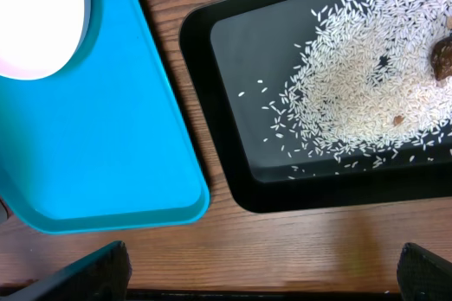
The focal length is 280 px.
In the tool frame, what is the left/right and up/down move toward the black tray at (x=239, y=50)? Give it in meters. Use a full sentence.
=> The gripper should go 0.022 metres to the left and 0.052 metres up.
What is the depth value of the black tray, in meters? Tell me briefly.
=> It's roughly 0.246 metres from the lens.
